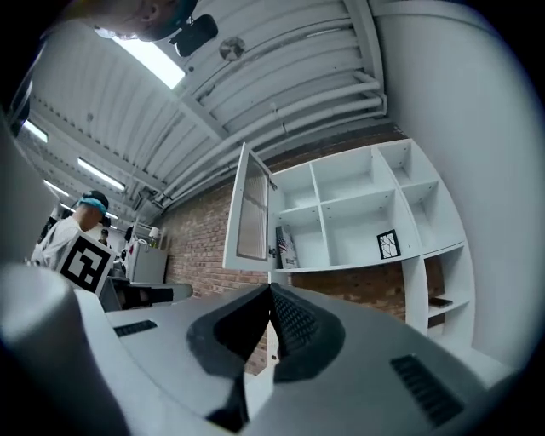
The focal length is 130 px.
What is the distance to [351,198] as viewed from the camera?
570mm

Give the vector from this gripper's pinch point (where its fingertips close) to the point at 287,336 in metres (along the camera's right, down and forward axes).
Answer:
(0.017, 0.034, -0.031)

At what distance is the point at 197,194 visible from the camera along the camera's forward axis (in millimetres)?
2028

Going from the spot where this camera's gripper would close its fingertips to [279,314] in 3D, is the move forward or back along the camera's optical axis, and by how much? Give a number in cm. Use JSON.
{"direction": "back", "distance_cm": 1.9}

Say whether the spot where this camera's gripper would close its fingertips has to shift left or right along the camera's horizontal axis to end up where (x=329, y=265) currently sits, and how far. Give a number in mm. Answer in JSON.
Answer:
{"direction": "right", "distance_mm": 250}

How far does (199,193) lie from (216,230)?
102.8cm

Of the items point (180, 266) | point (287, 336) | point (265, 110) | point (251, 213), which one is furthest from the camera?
point (180, 266)

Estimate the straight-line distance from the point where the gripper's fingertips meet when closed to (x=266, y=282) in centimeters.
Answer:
90.2

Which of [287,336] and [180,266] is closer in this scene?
[287,336]

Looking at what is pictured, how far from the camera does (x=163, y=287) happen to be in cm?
13.2

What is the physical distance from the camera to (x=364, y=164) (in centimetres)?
71.6

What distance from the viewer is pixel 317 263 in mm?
736

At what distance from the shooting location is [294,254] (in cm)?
78.9

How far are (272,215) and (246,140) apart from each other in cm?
115.4

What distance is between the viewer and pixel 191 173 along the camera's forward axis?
1568 mm

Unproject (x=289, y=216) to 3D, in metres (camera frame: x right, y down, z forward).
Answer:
(0.098, -0.014, 0.748)

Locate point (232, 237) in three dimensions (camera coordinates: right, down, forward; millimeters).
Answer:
(-142, 64, 438)

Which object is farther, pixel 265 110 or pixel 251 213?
pixel 265 110

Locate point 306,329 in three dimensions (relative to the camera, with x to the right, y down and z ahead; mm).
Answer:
(19, 65, 60)

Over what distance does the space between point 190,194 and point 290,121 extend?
6.774 feet

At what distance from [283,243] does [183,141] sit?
203.1 cm

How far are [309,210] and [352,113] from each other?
1146mm

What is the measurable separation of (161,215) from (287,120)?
367.8 centimetres

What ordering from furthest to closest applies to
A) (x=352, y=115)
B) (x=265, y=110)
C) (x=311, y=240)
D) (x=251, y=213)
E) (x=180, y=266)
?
1. (x=180, y=266)
2. (x=265, y=110)
3. (x=352, y=115)
4. (x=311, y=240)
5. (x=251, y=213)

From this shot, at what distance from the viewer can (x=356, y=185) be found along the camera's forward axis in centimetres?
79.5

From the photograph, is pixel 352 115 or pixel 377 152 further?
pixel 352 115

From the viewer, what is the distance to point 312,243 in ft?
2.62
